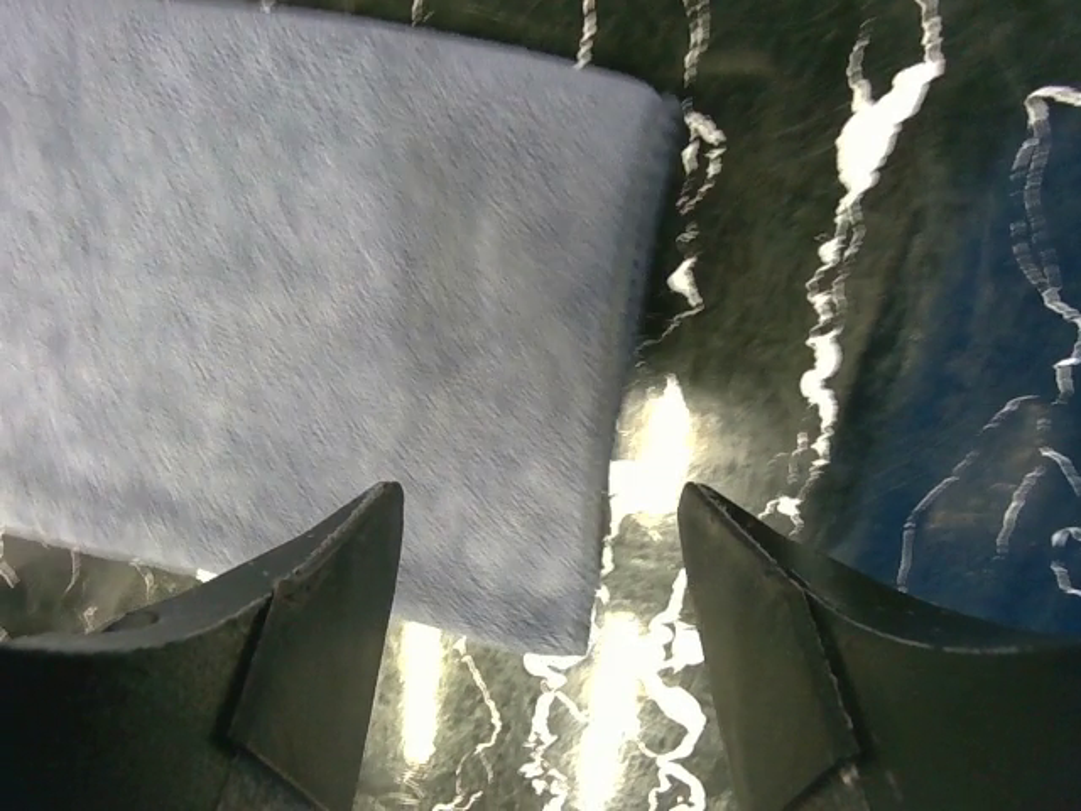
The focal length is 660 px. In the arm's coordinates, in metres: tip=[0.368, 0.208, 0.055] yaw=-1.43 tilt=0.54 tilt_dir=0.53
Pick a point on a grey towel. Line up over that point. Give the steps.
Grey towel: at (325, 254)
Spot straight below the gripper: (576, 423)
Error right in the image: about -0.072 m
Error up in the image: about 0.047 m
Image right, in the arm's axes = (cos(yaw), sin(yaw)) = (cos(-1.43), sin(-1.43)) = (0.140, -0.990)
Image up, in the arm's axes = (-sin(yaw), cos(yaw)) = (0.990, 0.140)
Move = error right * image right + error up * image up = -0.072 * (0.140, -0.990) + 0.047 * (0.990, 0.140) = (0.036, 0.078) m
New position = tip + move = (0.368, 0.208) + (0.036, 0.078) = (0.404, 0.286) m
Length of the move = sqrt(0.036^2 + 0.078^2) = 0.086 m
Already lined up (within 0.02 m)? 0.086 >= 0.02, so no
